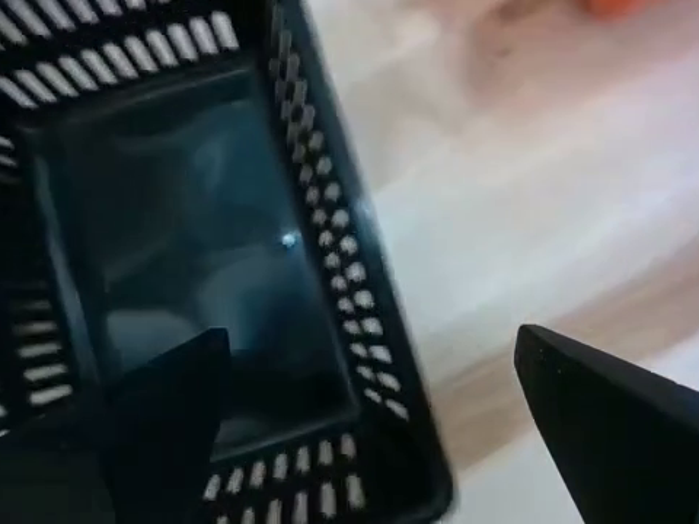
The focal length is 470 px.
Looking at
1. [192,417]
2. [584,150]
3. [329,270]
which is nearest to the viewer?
[192,417]

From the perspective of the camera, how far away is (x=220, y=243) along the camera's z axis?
0.510ft

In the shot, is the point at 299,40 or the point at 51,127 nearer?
the point at 299,40

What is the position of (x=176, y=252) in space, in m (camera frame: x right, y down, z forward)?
(-0.058, -0.003, 0.155)

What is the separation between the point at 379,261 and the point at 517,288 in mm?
74

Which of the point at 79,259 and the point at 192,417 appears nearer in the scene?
the point at 192,417

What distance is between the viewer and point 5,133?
0.487 ft

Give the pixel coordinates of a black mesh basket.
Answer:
(150, 249)

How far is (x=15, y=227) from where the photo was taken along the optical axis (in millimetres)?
143

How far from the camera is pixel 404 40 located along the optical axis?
0.167 meters

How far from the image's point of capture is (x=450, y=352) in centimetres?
15.7

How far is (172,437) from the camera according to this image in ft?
0.248

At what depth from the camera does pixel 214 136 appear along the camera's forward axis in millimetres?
159

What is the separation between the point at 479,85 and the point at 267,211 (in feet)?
0.282

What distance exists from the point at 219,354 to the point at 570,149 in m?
0.136

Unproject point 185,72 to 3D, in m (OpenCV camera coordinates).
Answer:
(-0.056, -0.064, 0.157)

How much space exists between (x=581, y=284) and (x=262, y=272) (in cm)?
10.6

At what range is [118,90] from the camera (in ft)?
0.510
